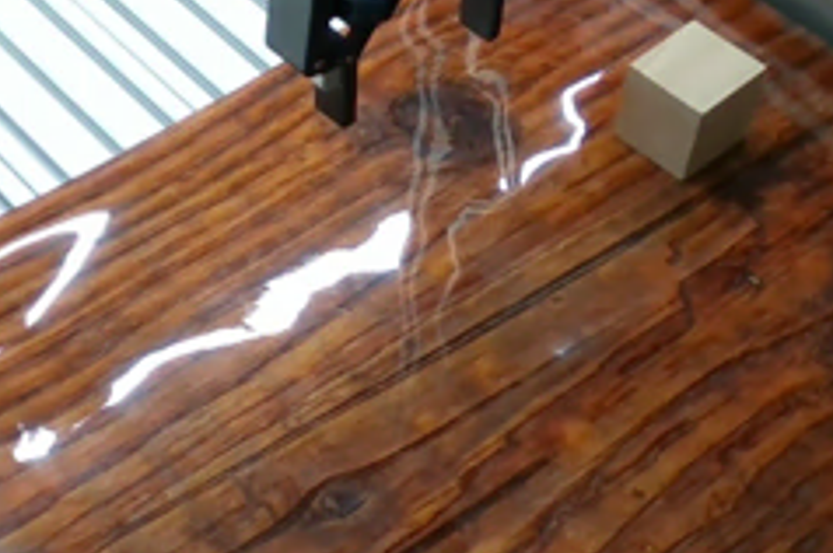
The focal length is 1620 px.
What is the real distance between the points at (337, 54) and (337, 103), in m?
0.035
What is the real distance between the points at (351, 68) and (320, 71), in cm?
1.5
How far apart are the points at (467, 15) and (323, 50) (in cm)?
11.8
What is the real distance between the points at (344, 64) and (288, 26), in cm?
3.1
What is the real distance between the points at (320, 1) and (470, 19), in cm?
13.3
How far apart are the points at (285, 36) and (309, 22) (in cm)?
2.3
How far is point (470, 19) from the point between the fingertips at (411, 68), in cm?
4.3
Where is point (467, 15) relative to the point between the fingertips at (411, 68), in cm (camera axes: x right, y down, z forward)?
2.7, -2.8, 1.8
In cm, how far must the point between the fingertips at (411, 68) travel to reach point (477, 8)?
4.4
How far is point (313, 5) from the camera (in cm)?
65.2
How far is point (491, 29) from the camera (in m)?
0.757
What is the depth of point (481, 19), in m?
0.759
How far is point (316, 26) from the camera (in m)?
0.661
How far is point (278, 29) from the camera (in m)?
0.679
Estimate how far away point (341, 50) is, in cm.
68.3
